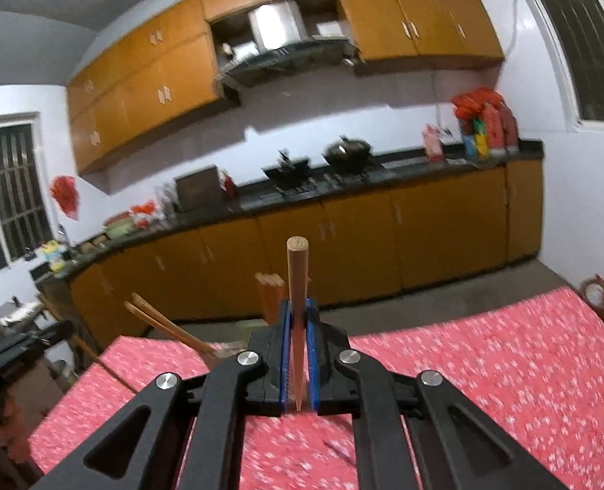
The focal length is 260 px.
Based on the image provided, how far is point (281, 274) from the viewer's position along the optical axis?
160.1cm

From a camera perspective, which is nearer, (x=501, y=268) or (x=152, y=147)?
(x=501, y=268)

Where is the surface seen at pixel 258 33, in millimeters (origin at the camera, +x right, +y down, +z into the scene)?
(-287, -1401, 1321)

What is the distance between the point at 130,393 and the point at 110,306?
1.45 m

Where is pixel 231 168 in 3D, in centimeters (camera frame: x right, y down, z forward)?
(-55.9, -60.1, 197.6)

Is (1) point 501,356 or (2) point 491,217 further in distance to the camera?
(2) point 491,217

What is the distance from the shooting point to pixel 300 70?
5.245ft

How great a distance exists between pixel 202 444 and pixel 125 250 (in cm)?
209.4

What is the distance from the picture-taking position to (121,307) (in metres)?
1.58

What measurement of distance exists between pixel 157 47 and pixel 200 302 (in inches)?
76.52

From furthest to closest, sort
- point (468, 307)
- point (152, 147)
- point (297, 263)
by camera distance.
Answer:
1. point (152, 147)
2. point (468, 307)
3. point (297, 263)

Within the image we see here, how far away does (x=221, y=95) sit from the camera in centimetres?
146.2

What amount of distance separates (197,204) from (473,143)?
2197 millimetres

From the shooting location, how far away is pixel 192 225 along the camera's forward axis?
5.084ft

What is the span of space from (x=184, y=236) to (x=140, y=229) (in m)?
0.70

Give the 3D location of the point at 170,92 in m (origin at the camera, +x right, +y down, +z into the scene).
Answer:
(-0.909, -1.056, 1.443)

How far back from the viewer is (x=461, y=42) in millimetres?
1122

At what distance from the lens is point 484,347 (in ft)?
1.18

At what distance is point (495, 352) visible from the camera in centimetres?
34.1

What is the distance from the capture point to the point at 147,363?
51.8 centimetres

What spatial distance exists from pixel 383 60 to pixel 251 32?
42.26 inches

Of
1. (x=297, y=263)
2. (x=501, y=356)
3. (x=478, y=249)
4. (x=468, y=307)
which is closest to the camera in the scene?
(x=297, y=263)

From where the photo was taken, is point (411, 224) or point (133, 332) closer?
point (411, 224)
